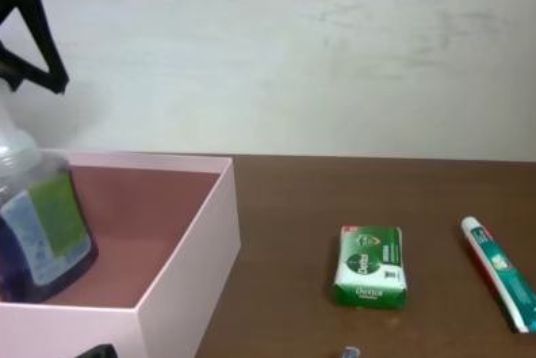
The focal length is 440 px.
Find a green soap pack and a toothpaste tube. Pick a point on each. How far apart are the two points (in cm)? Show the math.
Green soap pack: pixel (371, 277), depth ≈ 34.8 cm
Toothpaste tube: pixel (528, 312), depth ≈ 33.9 cm
Gap across the image ≈ 12.4 cm
Depth gap = 34.8 - 33.9 = 0.9 cm
Distance = sqrt(gap across the image^2 + depth gap^2) = sqrt(12.4^2 + 0.9^2) = 12.4 cm
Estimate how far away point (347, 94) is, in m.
0.59
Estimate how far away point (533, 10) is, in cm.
52.8
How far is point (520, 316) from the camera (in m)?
0.34
